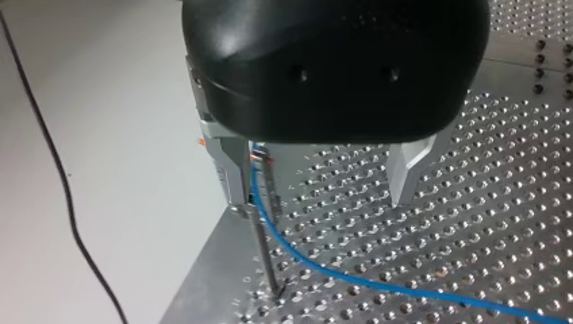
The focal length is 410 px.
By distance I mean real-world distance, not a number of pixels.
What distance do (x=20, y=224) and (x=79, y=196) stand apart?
57 mm

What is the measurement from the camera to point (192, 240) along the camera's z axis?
368 mm

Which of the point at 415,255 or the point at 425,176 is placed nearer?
the point at 415,255

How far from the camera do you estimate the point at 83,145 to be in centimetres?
45.8

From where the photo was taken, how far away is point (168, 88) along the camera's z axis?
518 millimetres

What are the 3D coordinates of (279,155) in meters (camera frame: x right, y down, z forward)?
(-0.012, -0.019, 0.417)

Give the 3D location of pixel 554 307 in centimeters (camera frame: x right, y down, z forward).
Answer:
(19.4, 9.7, 30.2)

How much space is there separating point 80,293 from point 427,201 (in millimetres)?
308

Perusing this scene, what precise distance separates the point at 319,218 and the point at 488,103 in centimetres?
23.3

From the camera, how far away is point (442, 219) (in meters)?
0.356

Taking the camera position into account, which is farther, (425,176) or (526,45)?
(526,45)

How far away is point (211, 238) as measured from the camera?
359 millimetres

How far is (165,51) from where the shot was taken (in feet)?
1.878

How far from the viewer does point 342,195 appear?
0.379m

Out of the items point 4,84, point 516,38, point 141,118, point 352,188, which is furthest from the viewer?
point 4,84

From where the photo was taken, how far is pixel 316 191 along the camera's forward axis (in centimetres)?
38.5

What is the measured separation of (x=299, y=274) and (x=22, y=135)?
0.371 metres
